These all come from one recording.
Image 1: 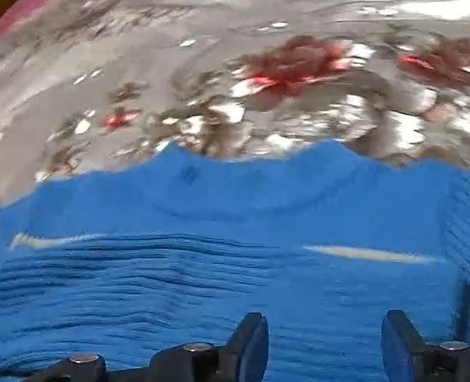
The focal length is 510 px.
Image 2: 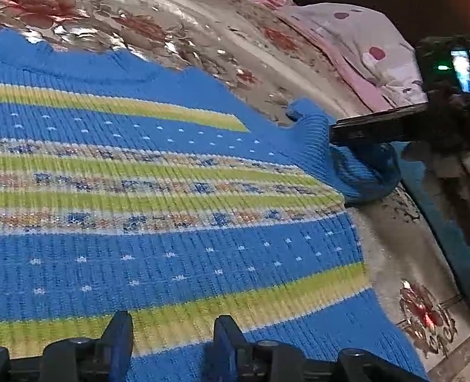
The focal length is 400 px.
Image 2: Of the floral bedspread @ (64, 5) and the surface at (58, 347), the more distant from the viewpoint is the floral bedspread @ (64, 5).
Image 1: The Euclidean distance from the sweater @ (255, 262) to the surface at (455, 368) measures 16 cm.
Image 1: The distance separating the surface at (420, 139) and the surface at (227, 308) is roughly 18 cm.
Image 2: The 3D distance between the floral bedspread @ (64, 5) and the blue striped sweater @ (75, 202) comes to 33 cm.
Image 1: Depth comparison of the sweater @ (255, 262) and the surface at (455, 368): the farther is the sweater @ (255, 262).
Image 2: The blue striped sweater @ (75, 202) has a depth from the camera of 18 cm.
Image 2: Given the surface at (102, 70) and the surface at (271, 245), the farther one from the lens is the surface at (102, 70).
